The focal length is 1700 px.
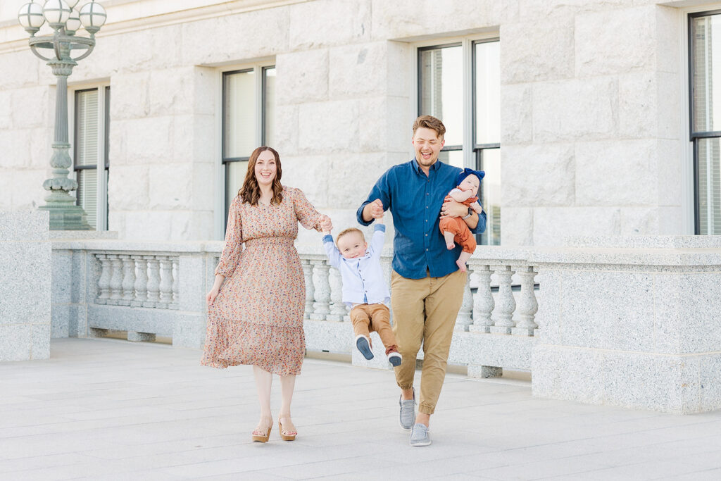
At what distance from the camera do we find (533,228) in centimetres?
1856

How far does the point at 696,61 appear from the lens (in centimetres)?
1750

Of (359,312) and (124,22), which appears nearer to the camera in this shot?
(359,312)

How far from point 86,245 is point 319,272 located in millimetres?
4630

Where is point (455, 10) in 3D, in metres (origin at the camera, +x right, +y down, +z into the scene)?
(1.11, -2.66, 19.70)

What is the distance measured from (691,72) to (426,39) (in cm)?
413

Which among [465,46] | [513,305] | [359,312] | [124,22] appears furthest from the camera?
[124,22]

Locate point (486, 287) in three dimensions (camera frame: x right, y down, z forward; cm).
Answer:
(115, 43, 1549)

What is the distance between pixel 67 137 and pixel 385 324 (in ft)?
40.3

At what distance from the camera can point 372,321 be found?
10.8 metres

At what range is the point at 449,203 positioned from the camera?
1063cm

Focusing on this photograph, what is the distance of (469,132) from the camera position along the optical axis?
800 inches

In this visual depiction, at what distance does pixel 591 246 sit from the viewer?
13555 mm

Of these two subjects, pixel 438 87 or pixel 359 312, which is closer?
pixel 359 312

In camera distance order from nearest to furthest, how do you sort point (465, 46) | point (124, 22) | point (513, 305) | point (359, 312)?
point (359, 312)
point (513, 305)
point (465, 46)
point (124, 22)

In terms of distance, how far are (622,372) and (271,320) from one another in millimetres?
3146

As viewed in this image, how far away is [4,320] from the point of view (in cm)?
1756

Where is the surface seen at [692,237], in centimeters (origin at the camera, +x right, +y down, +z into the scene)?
(254, -2, 1301)

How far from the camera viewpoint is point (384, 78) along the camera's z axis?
20.8 m

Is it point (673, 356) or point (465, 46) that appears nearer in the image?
point (673, 356)

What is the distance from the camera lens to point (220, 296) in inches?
438

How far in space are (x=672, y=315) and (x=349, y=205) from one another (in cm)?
924

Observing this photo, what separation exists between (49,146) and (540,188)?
1191cm
